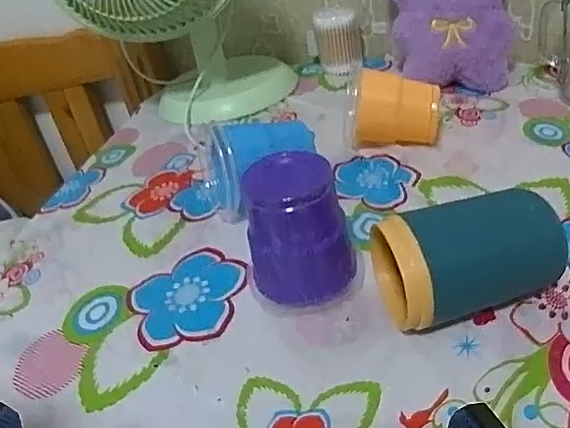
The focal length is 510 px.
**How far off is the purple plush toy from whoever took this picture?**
The camera is 455 millimeters from the purple plush toy.

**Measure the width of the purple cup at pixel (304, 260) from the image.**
Somewhere near 56 millimeters.

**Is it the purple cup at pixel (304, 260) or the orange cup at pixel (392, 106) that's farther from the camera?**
I think the orange cup.

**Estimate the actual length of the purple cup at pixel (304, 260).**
About 92 millimeters, I think.

